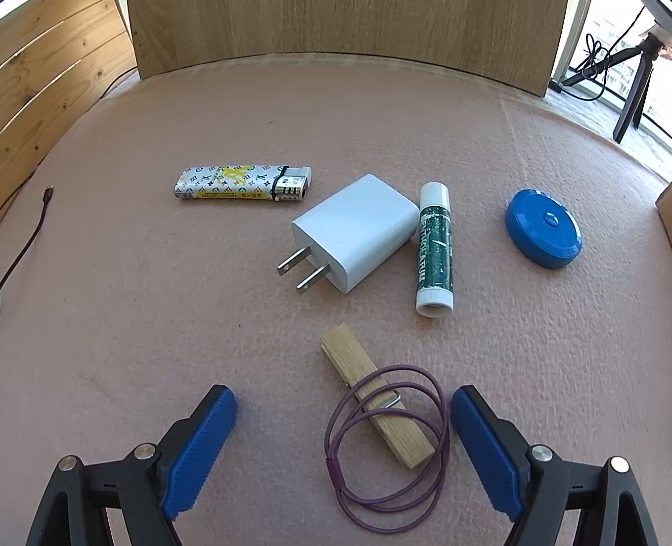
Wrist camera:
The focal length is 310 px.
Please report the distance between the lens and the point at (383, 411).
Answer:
Maybe 95 mm.
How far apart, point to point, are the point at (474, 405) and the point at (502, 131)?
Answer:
They're about 217 mm apart.
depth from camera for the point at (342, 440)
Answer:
Somewhere near 103 mm.
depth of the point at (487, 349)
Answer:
Looks like 118 mm.
